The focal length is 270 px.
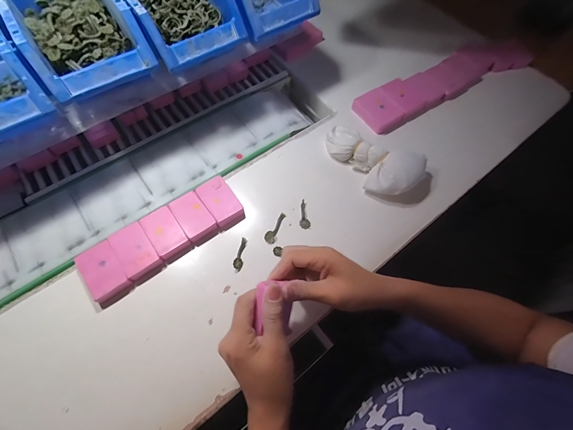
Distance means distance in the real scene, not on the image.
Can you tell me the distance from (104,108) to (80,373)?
32.7cm

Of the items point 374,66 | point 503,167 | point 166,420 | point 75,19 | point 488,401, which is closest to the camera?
point 488,401

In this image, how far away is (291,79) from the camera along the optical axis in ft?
1.86

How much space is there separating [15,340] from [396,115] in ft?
2.10

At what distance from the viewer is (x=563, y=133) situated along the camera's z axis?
23.83 inches

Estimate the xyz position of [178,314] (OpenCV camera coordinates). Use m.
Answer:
(-0.140, 0.129, 0.355)

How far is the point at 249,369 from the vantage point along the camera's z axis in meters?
0.25

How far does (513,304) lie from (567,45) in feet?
1.69

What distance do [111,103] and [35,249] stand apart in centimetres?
22.4

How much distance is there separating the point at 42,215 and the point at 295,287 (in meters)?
0.39

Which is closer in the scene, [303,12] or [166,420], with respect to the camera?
[166,420]

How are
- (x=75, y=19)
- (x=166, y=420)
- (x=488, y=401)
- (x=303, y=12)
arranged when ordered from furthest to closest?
(x=303, y=12) → (x=75, y=19) → (x=166, y=420) → (x=488, y=401)

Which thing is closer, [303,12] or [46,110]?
[46,110]

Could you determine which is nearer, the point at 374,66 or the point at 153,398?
the point at 153,398

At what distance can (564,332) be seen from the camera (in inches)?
11.93

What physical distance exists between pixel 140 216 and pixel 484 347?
483 millimetres

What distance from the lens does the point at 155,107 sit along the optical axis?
49.6 cm

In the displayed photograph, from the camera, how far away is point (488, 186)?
889 millimetres

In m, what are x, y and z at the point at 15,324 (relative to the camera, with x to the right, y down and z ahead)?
(-0.335, 0.135, 0.339)

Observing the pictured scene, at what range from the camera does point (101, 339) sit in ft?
1.11

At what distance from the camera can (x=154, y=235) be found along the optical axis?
0.38 metres

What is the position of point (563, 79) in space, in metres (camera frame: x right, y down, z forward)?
(0.590, -0.289, 0.581)

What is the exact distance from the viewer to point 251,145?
0.47 m
